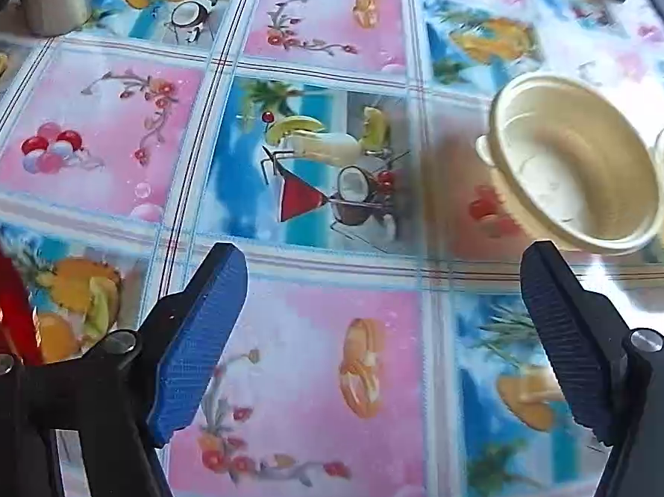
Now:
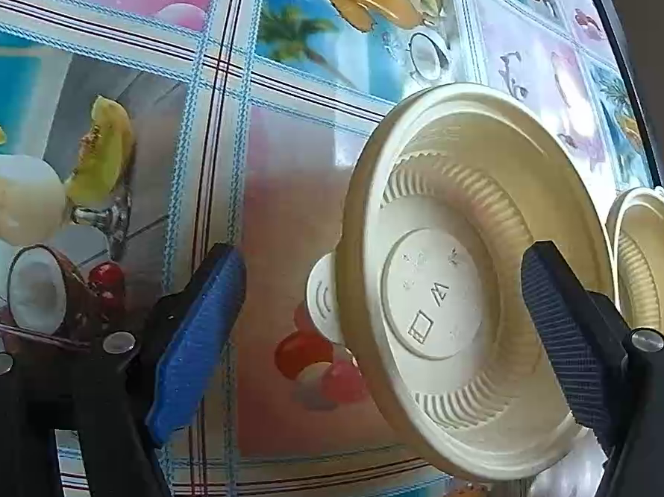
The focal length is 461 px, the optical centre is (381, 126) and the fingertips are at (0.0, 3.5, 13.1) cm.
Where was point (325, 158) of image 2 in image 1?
[479, 125]
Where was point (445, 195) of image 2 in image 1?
[547, 140]
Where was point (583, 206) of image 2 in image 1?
[633, 137]
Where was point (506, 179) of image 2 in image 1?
[579, 126]
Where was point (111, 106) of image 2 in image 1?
[373, 110]
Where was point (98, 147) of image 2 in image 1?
[371, 126]
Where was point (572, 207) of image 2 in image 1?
[625, 136]
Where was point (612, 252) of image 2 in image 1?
[660, 161]
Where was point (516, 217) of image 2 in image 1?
[591, 147]
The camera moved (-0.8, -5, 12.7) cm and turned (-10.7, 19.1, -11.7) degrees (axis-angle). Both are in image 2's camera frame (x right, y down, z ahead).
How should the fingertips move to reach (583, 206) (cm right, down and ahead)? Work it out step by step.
Match in image 1: (633, 137)
Lens distortion: too large to triangulate
Depth ≈ 19.8 cm
Right of the camera ≈ 9.4 cm
Down from the camera ≈ 3.8 cm
Offset = (right, down, depth) − fingertips = (9.4, 3.8, 19.8) − (0.0, 3.5, 13.1) = (9.4, 0.3, 6.7) cm
Between the fingers? no
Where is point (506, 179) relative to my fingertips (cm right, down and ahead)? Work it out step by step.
Match in image 1: (579, 126)
Lens distortion: too large to triangulate
Depth ≈ 20.6 cm
Right of the camera ≈ 5.8 cm
Down from the camera ≈ 2.4 cm
Offset = (right, down, depth) − fingertips = (5.8, 2.4, 20.6) − (0.0, 3.5, 13.1) = (5.8, -1.1, 7.5) cm
Between the fingers? no
